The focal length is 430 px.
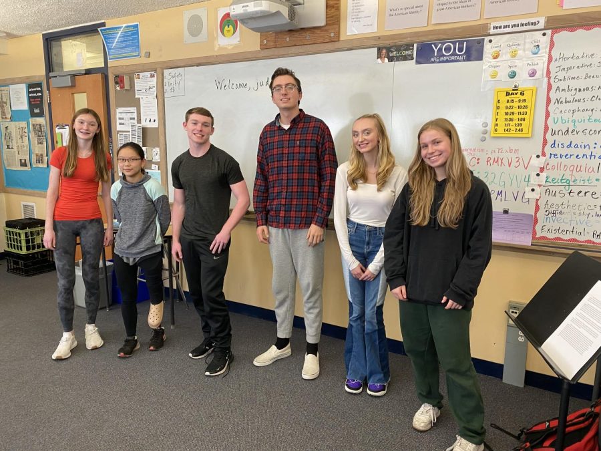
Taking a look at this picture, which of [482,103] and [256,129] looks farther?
[256,129]

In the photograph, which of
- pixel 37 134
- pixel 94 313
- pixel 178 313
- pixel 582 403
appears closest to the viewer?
pixel 582 403

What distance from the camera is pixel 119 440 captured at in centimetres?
192

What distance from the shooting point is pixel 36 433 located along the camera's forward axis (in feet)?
6.47

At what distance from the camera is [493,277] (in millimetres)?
2441

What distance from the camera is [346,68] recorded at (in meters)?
2.68

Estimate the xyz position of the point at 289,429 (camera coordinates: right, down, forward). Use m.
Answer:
(-0.05, 0.95, 2.01)

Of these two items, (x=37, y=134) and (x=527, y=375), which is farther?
(x=37, y=134)

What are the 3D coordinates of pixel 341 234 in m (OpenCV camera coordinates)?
(0.21, 0.04, 2.21)

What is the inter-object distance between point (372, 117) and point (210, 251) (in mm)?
1132

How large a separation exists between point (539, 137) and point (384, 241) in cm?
105

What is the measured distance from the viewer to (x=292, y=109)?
2.37 m

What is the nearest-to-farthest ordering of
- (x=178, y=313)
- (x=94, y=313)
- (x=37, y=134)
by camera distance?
(x=94, y=313) < (x=178, y=313) < (x=37, y=134)

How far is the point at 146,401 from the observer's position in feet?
7.28

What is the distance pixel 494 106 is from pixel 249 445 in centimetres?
206

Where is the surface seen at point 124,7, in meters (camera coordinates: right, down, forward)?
(-1.39, -1.72, 3.42)

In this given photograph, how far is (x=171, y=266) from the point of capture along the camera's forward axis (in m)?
3.14

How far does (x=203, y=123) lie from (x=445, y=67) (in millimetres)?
1363

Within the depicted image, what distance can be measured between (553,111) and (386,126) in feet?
2.86

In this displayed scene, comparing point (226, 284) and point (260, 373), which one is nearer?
point (260, 373)

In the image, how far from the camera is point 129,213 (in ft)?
8.45

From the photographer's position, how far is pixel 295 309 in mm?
3215

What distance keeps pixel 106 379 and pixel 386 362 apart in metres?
1.55
